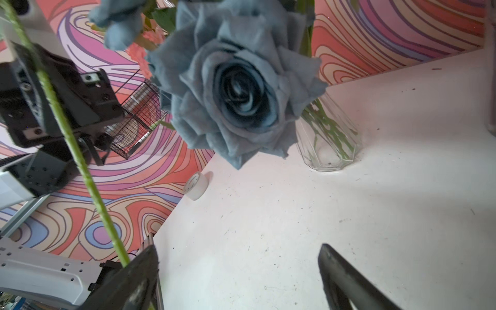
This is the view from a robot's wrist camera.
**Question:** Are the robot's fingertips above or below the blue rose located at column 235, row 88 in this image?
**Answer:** below

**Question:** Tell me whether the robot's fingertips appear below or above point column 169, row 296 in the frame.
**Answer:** above

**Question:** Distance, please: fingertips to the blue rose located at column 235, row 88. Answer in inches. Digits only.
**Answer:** 3.3

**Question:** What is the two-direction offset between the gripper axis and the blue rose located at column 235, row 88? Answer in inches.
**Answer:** left: 0.1 / up: 3.0

